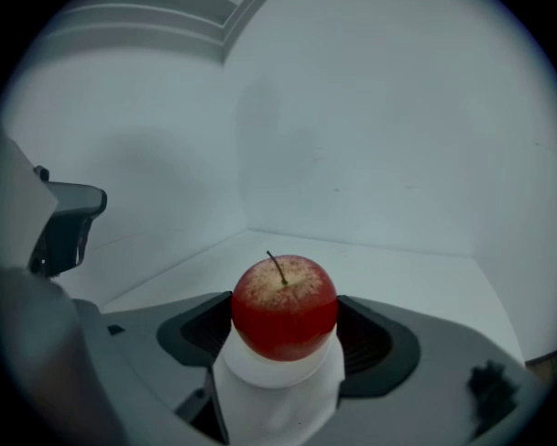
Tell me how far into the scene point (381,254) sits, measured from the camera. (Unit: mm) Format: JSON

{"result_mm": 290}

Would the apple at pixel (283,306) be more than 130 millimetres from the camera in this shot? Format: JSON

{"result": false}

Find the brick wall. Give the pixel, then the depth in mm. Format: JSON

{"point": null, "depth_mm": null}

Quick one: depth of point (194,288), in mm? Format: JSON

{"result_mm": 292}

